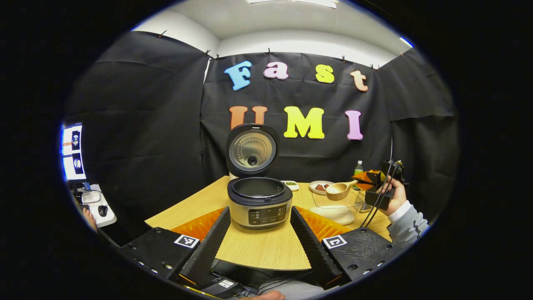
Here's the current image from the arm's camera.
Question: What's the camera depth reading for the rice cooker?
A) 17 cm B) 8 cm C) 36 cm
Answer: C

Question: how far apart the wooden spoon at 337,191 and the lid at 252,138
A) 67 cm B) 39 cm
Answer: B

Question: Let's figure out how wide the lid at 252,138 is.
A) 43 cm B) 92 cm C) 20 cm
Answer: C

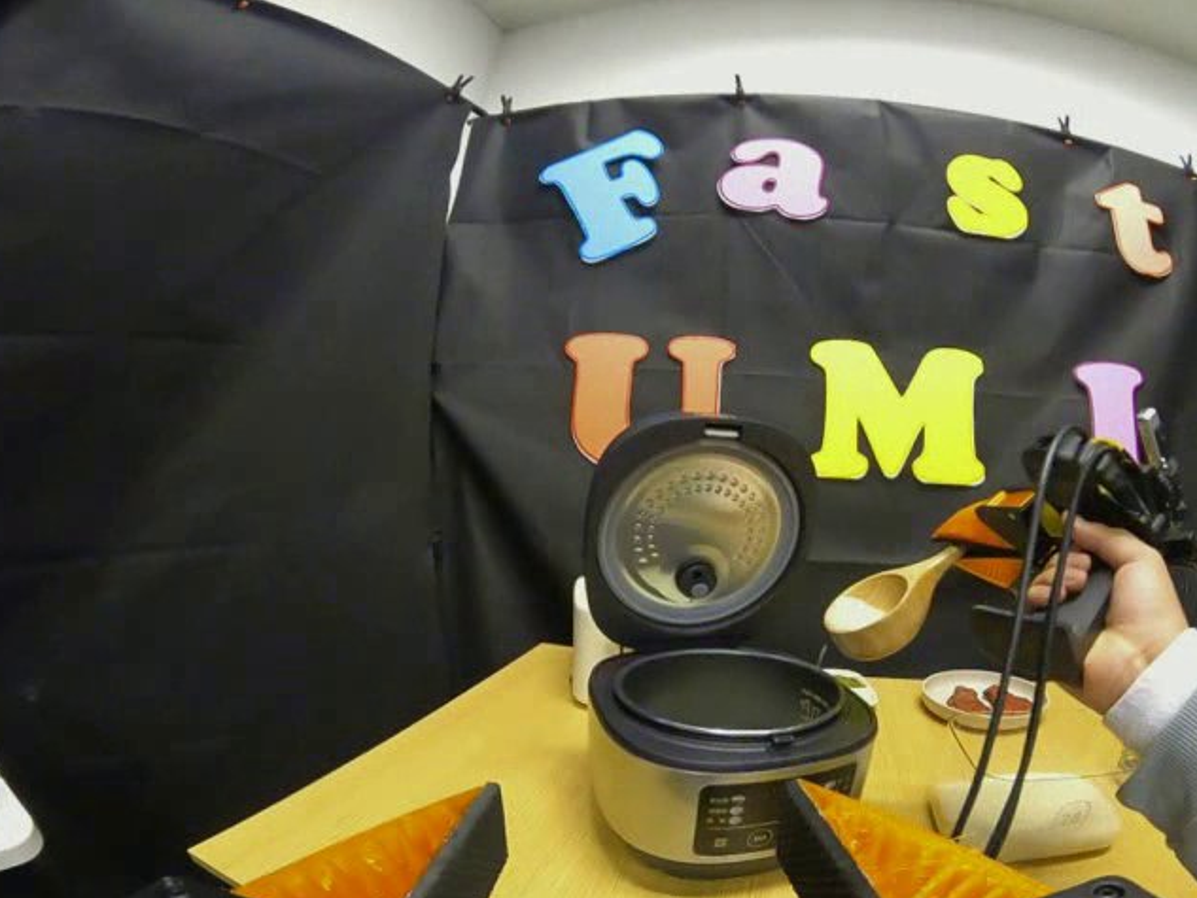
Question: What's the camera depth reading for the lid at 698,477?
A) 98 cm B) 186 cm C) 353 cm D) 51 cm
Answer: D

Question: how far apart the rice cooker at 698,581 and the lid at 698,477
A) 12 cm B) 21 cm
Answer: A

